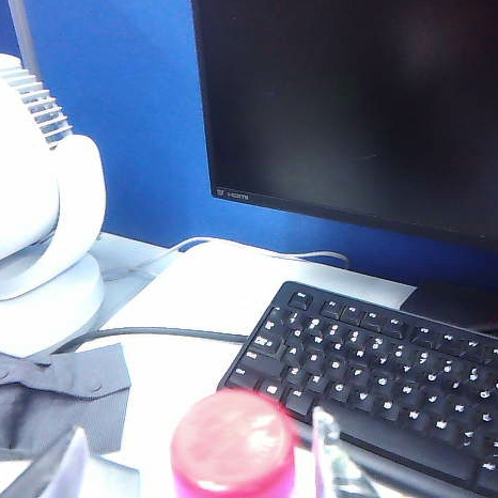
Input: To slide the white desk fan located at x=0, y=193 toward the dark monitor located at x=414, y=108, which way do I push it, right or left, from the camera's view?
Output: right
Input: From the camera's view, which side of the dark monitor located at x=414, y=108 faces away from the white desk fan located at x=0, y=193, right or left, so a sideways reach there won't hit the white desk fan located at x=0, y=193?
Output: right
